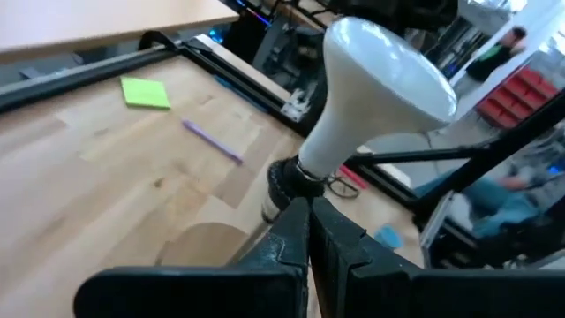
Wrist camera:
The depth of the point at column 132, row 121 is 46.9 cm.
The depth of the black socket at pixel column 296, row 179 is 22.1 cm.
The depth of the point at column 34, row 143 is 36.0 cm.
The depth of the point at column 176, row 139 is 49.1 cm.
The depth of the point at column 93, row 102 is 45.2 cm.
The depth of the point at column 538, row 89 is 358.2 cm.
